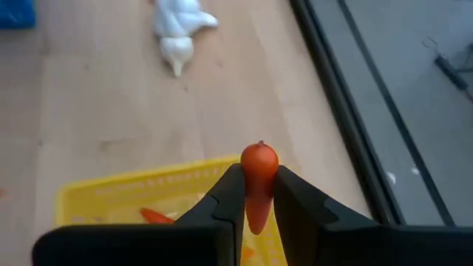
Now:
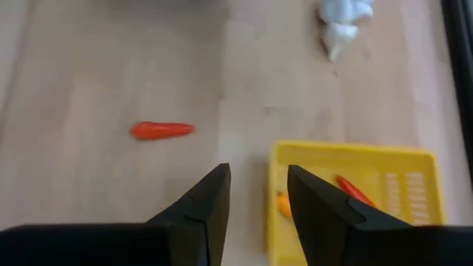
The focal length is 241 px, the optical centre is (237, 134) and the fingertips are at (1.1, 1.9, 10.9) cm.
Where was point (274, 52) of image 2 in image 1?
[107, 78]
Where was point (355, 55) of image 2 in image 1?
[206, 65]
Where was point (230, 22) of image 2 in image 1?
[49, 57]
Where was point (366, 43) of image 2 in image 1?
[217, 52]
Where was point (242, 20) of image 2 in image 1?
[63, 52]
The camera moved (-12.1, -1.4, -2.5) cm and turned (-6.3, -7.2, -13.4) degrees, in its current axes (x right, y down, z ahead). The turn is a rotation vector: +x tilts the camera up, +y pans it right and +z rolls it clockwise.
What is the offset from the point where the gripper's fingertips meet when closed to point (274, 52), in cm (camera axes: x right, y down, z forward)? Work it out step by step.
Match in image 1: (107, 78)
Lens distortion: small
Without the rotation = (107, 78) rotated by (6.3, 7.2, 13.4) degrees = (158, 28)
Disparity in x = 158 - 274 = -116 px
Pixels from centre = 158 - 237 = -79 px
Depth = (focal length · move right - pixels from centre · move ahead) / disparity = (241 · (-12.1) - (-79) · (-2.5)) / (-116) = (-2916.1 - 197.5) / (-116) = -3113.6 / (-116) = 26.8 cm
Right of the camera ≈ 4.2 cm
Down from the camera ≈ -9.3 cm
From the fingertips = (right, down, depth) - fingertips = (4.2, -9.3, 26.8) - (1.1, 1.9, 10.9) = (3.1, -11.2, 15.9) cm
If I closed now, would that point be between the fingertips? no
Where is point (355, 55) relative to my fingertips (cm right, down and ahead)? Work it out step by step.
Match in image 1: (206, 65)
Lens distortion: small
Without the rotation = (206, 65) rotated by (6.3, 7.2, 13.4) degrees = (256, 34)
Disparity in x = 256 - 355 = -99 px
Pixels from centre = 256 - 237 = 19 px
Depth = (focal length · move right - pixels from centre · move ahead) / disparity = (241 · (-12.1) - 19 · (-2.5)) / (-99) = (-2916.1 - (-47.5)) / (-99) = -2868.6 / (-99) = 29.0 cm
Right of the camera ≈ 14.4 cm
Down from the camera ≈ -9.7 cm
From the fingertips = (right, down, depth) - fingertips = (14.4, -9.7, 29.0) - (1.1, 1.9, 10.9) = (13.3, -11.6, 18.1) cm
If I closed now, would that point be between the fingertips? no
